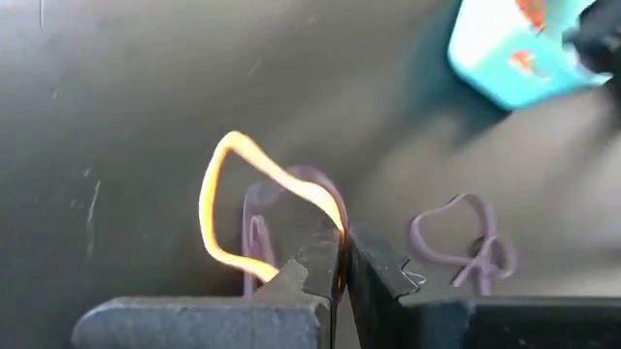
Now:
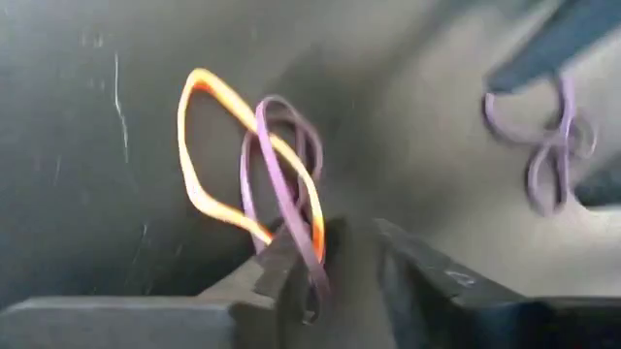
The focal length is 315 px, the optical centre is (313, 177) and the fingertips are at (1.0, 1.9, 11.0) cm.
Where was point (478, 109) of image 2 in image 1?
[405, 230]
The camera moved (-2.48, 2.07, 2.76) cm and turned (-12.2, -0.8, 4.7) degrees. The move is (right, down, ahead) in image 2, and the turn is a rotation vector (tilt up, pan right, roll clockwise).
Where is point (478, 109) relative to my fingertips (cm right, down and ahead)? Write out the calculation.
In image 1: (405, 230)
Lens distortion: small
Corrected for the turn = (405, 230) rotated by (12.2, 0.8, -4.7) degrees = (410, 155)
Disparity in x = 410 - 478 = -68 px
Pixels from centre = 410 - 313 = 97 px
Depth = (focal length * move right - pixels from centre * move ahead) / disparity = (315 * (-2.48) - 97 * 2.76) / (-68) = (-781.2 - 267.72) / (-68) = -1048.92 / (-68) = 15.4 cm
Right of the camera ~ 8.2 cm
Down from the camera ~ -3.4 cm
From the fingertips = (right, down, depth) - fingertips = (8.2, -3.4, 15.4) - (1.0, 1.9, 11.0) = (7.2, -5.3, 4.4) cm
Would the fingertips close on that exact spot? no
